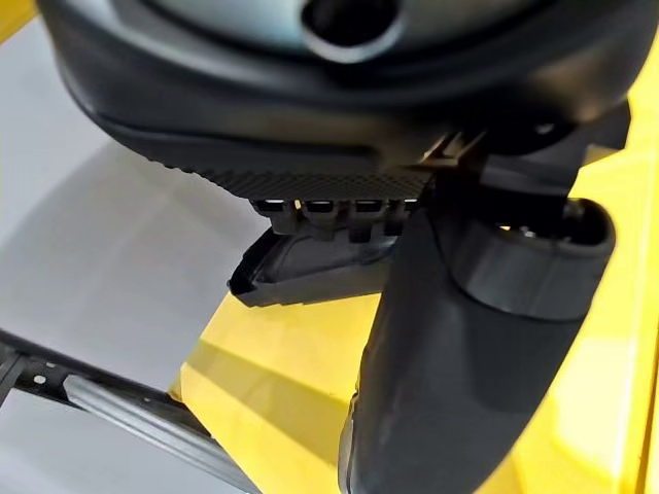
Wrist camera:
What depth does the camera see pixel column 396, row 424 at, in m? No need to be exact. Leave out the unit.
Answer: 0.08
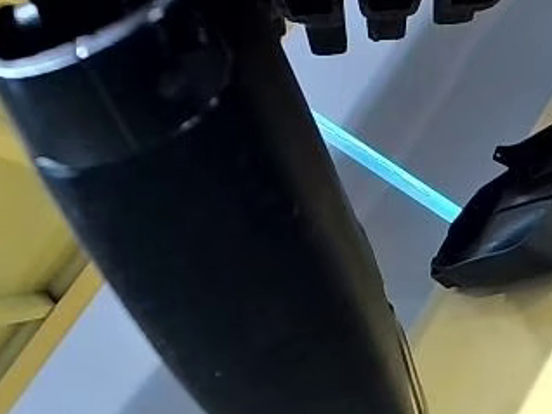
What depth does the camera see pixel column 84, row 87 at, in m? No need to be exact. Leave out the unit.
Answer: 0.05
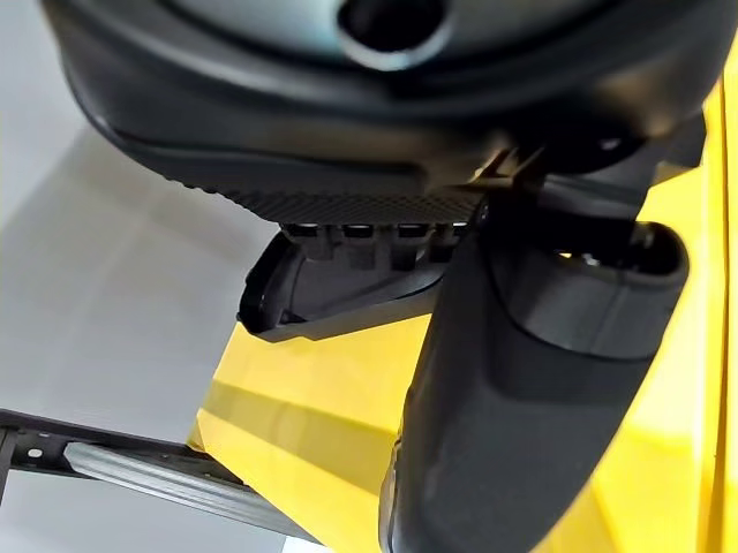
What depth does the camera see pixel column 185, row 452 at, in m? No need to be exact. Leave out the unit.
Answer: 0.54
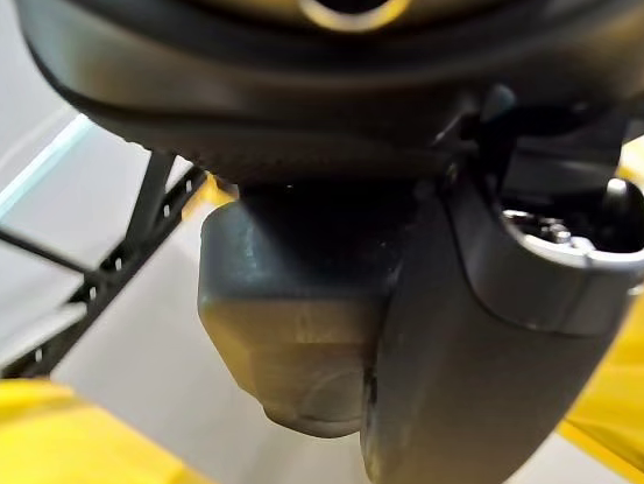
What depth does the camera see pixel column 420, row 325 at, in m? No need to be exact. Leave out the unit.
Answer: 0.07
